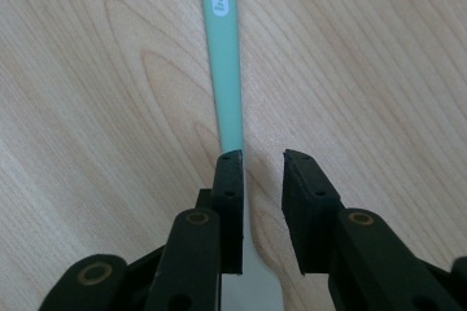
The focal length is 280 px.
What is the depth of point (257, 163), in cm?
12.9
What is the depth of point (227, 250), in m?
0.075
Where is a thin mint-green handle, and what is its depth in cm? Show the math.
Position in the image: (227, 114)
Edges: (211, 76), (238, 75)
Size in pixels = √((238 - 211)² + (76 - 75)²) = 27 px
Real size ≈ 1.2 cm
Distance from the camera = focal length × real size / size in pixels = 280 × 1.2 / 27 = 12.4 cm
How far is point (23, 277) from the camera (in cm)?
12.1
